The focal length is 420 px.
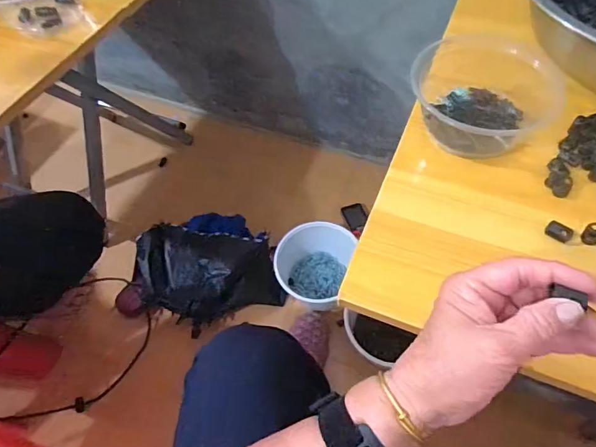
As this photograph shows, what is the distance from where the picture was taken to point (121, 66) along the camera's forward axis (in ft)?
4.182

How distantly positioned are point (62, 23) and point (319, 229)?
55.8 centimetres

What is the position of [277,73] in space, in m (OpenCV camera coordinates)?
(-0.049, -0.365, 1.011)

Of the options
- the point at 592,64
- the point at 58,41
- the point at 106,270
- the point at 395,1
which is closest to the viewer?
the point at 592,64

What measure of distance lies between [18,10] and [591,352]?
77.1 cm

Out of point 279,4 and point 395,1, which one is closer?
point 395,1

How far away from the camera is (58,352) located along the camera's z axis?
0.866 m

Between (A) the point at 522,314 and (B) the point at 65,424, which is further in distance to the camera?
(B) the point at 65,424

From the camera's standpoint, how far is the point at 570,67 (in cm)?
43.0

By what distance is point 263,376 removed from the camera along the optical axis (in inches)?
16.19

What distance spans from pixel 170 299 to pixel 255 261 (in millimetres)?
183

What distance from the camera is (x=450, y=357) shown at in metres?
0.237

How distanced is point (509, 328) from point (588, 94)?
1.083ft

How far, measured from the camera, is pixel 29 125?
1.070 meters

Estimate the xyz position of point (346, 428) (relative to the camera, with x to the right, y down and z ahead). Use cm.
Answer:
(2.9, 12.2, 25.3)

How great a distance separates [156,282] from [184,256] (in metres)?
0.076

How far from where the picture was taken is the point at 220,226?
0.849m

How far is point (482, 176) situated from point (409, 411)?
0.243 m

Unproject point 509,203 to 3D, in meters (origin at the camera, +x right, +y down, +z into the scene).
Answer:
(0.193, -0.019, 0.376)

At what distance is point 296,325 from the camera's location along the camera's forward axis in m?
0.776

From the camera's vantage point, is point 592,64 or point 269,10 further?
point 269,10

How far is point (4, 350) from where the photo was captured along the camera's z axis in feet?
2.553

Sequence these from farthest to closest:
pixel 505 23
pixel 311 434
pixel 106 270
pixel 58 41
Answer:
pixel 106 270 > pixel 58 41 > pixel 505 23 > pixel 311 434
